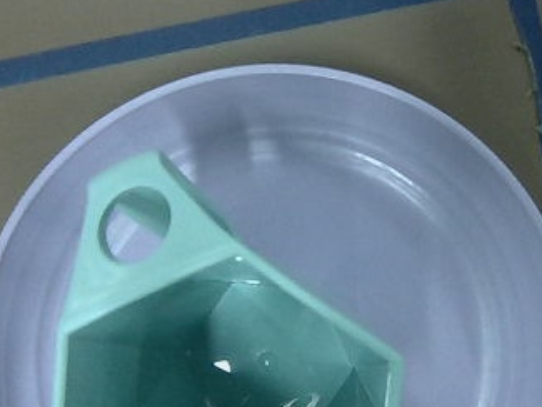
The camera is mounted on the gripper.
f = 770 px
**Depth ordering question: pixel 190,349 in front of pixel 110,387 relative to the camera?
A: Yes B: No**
B

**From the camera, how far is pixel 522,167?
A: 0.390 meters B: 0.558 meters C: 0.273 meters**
C

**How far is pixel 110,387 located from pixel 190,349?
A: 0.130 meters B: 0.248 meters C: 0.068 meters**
C

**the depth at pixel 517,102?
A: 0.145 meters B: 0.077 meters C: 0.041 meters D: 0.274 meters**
D

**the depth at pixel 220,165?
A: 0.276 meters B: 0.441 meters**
A

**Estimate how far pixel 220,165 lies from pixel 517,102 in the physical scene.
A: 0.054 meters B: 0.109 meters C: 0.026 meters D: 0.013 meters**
B

